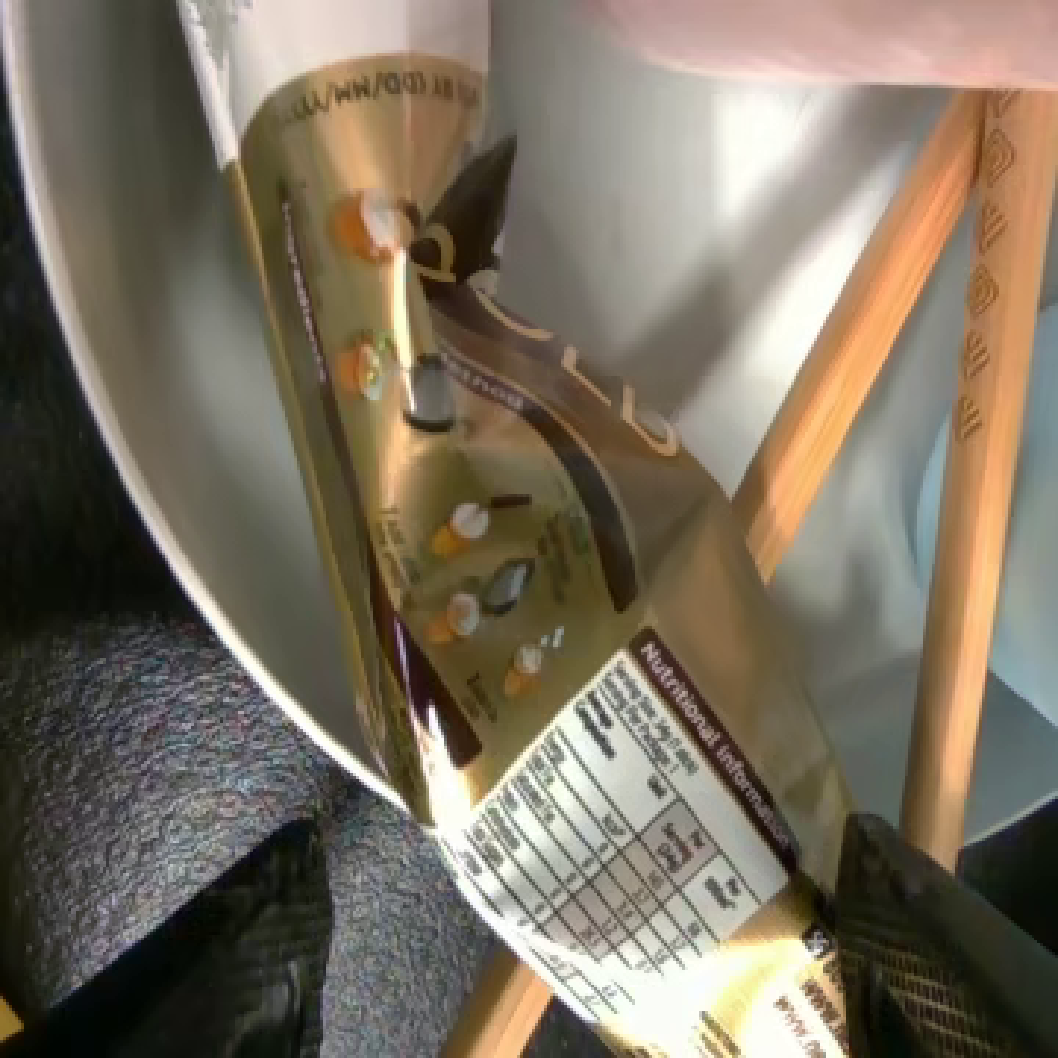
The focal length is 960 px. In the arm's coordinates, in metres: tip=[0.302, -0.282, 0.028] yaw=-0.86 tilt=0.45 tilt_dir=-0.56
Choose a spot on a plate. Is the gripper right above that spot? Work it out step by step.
Plate: pixel (700, 186)
Spot straight below the gripper: (580, 868)
Error right in the picture ≈ 0.028 m
Error up in the picture ≈ 0.065 m
Picture right, in the arm's axes = (cos(yaw), sin(yaw)) = (cos(-0.86), sin(-0.86)) = (0.652, -0.758)
Picture up, in the arm's axes = (-sin(yaw), cos(yaw)) = (0.758, 0.652)
Move = error right * picture right + error up * picture up = 0.028 * (0.652, -0.758) + 0.065 * (0.758, 0.652) = (0.068, 0.021) m
Target = tip + move = (0.302, -0.282) + (0.068, 0.021) = (0.370, -0.261) m
Length of the move = sqrt(0.068^2 + 0.021^2) = 0.071 m
Lined up (within 0.02 m)? 0.071 >= 0.02, so no
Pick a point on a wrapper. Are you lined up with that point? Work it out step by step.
Wrapper: pixel (583, 706)
Spot straight below the gripper: (580, 868)
Error right in the picture ≈ -0.007 m
Error up in the picture ≈ 0.029 m
Picture right, in the arm's axes = (cos(yaw), sin(yaw)) = (cos(-0.86), sin(-0.86)) = (0.652, -0.758)
Picture up, in the arm's axes = (-sin(yaw), cos(yaw)) = (0.758, 0.652)
Move = error right * picture right + error up * picture up = -0.007 * (0.652, -0.758) + 0.029 * (0.758, 0.652) = (0.017, 0.024) m
Target = tip + move = (0.302, -0.282) + (0.017, 0.024) = (0.319, -0.258) m
Length of the move = sqrt(0.017^2 + 0.024^2) = 0.029 m
Lined up (within 0.02 m)? 0.029 >= 0.02, so no
